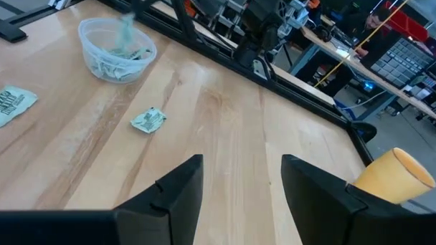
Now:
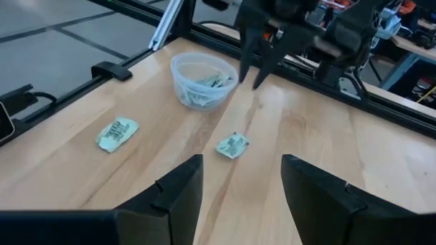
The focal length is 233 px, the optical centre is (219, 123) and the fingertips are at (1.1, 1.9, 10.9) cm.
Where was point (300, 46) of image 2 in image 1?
[221, 25]
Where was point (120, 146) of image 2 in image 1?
[12, 120]
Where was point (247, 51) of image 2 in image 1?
[167, 24]
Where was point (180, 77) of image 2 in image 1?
[90, 45]
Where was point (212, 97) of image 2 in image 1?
[129, 70]
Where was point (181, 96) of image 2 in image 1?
[92, 66]
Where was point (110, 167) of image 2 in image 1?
out of view
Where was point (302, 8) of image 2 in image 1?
out of view
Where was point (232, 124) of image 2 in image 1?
[150, 98]
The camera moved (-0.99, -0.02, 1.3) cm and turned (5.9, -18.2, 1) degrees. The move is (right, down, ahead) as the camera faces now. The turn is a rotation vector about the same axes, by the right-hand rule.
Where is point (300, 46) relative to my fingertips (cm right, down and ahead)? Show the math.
Match in image 1: (221, 25)
Lens distortion: small
Corrected for the turn = (221, 25) rotated by (-5.9, 18.2, -1) degrees = (295, 47)
Disparity in x = 295 - 300 = -5 px, too small to triangulate
Depth: about 25.2 cm
Right of the camera = (x - centre x) * depth / focal length = (300 - 219) * 25.2 / 233 = 8.8 cm
Down from the camera = (y - centre y) * depth / focal length = (46 - 123) * 25.2 / 233 = -8.3 cm
From the fingertips = (right, down, depth) - fingertips = (8.8, -8.3, 25.2) - (1.1, 1.9, 10.9) = (7.7, -10.2, 14.3) cm
Would the fingertips close on that exact spot? no
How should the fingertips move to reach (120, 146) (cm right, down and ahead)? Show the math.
Match in image 1: (12, 120)
Lens distortion: small
Corrected for the turn = (12, 120) rotated by (-5.9, 18.2, -1) degrees = (118, 145)
Disparity in x = 118 - 120 = -2 px, too small to triangulate
Depth: about 27.4 cm
Right of the camera = (x - centre x) * depth / focal length = (120 - 219) * 27.4 / 233 = -11.6 cm
Down from the camera = (y - centre y) * depth / focal length = (146 - 123) * 27.4 / 233 = 2.7 cm
From the fingertips = (right, down, depth) - fingertips = (-11.6, 2.7, 27.4) - (1.1, 1.9, 10.9) = (-12.7, 0.8, 16.5) cm
Would the fingertips close on that exact spot? no
